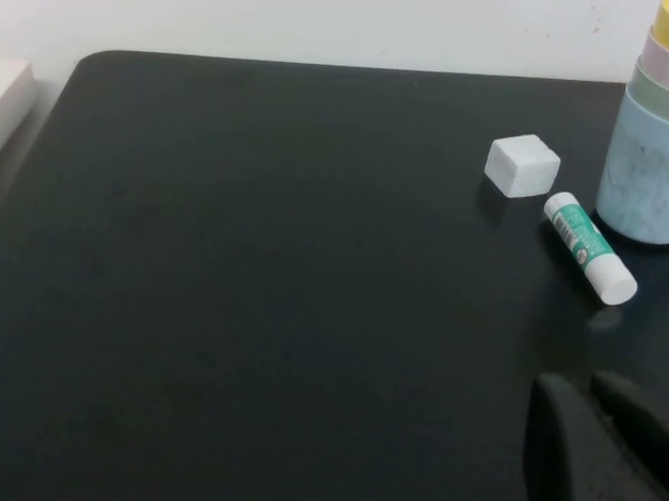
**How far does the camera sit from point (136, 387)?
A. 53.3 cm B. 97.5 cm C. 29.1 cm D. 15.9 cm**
C

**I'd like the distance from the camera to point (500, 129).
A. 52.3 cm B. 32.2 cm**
A

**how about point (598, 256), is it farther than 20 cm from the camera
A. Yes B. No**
A

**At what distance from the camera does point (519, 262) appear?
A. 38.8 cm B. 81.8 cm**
A

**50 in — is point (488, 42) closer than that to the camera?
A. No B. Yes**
B

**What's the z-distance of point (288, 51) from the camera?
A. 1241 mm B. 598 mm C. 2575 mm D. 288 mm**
B

